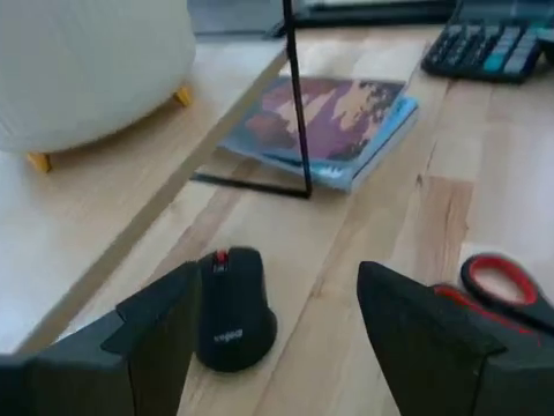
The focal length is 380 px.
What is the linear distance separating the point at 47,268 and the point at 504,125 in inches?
16.68

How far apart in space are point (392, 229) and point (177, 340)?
0.268 meters

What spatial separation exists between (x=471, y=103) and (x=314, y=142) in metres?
0.197

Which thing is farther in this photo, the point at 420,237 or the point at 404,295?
the point at 420,237

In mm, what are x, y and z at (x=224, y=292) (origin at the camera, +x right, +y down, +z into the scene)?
(-37, 60, 260)

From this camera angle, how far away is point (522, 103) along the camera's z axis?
417mm

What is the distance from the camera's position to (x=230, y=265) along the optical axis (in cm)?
28.0

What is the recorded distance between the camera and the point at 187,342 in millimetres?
89

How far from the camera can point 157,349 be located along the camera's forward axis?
6.8cm

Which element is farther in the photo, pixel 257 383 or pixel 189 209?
pixel 189 209

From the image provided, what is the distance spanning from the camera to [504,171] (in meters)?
0.349

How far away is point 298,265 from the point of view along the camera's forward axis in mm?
308

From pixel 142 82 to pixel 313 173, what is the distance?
0.650 ft

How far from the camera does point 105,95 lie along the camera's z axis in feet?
0.555

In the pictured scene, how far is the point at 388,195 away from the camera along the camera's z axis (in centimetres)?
34.9

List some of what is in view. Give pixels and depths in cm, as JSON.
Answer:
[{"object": "black mouse", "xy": [233, 311], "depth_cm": 25.0}]

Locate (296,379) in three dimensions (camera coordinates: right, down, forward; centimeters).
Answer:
(1.2, 11.1, 24.2)
